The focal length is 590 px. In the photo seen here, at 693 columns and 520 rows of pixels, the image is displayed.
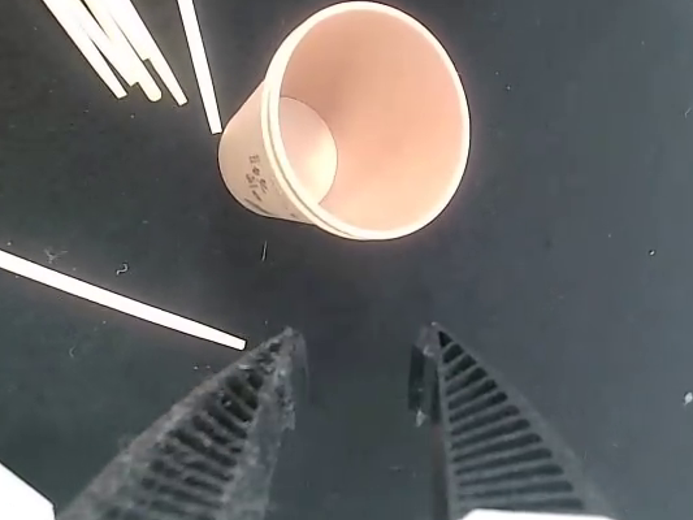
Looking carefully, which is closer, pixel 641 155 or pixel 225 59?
pixel 225 59

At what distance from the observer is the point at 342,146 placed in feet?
0.911

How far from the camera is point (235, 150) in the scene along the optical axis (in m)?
0.231

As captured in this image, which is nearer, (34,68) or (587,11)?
(34,68)

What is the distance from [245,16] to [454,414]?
0.737 ft

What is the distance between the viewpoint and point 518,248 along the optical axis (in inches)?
14.02

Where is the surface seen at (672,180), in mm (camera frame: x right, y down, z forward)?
(235, -57, 425)

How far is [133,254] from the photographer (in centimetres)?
25.0

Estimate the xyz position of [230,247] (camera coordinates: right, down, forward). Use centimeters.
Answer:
(-5.3, -0.6, 27.0)

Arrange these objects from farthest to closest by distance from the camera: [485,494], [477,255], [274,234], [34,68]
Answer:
[477,255] > [274,234] > [34,68] > [485,494]

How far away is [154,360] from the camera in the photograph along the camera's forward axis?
10.06 inches

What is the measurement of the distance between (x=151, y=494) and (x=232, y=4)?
23.7 cm

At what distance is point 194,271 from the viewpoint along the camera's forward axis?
0.263 m

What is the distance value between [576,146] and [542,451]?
32.0 cm

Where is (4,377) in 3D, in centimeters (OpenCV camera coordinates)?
(-13.2, 4.6, 22.9)

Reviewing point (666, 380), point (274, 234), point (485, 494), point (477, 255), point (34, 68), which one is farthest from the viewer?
point (666, 380)

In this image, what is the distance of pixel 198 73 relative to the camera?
0.260m

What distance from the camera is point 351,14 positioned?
189mm

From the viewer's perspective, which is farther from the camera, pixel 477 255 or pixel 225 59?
pixel 477 255

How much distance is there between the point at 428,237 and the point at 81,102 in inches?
7.11

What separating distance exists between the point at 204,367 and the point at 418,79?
0.154m

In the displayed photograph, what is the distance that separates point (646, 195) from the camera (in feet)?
1.352

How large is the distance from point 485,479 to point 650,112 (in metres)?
0.394
